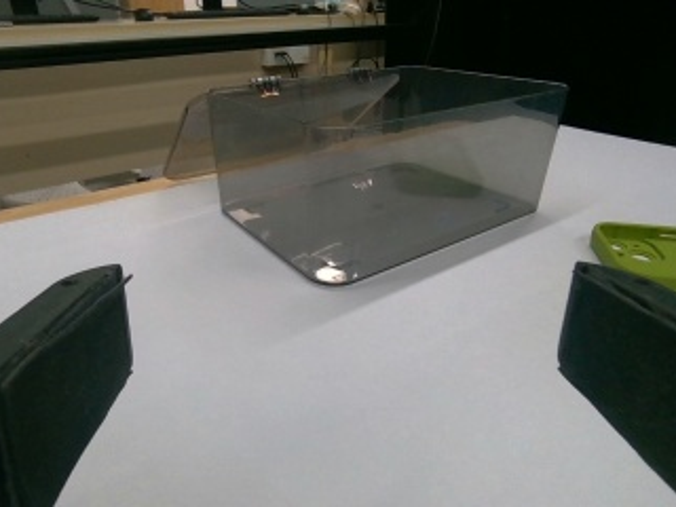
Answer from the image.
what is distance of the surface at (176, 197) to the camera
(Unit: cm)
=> 41.0 cm.
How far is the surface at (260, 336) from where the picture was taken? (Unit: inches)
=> 9.6 in.
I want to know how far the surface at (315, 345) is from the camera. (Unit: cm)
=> 23.9 cm.
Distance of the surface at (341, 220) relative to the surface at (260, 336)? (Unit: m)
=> 0.080 m.
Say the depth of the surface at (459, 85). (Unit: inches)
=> 16.6 in.
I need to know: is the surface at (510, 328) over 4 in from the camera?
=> Yes.
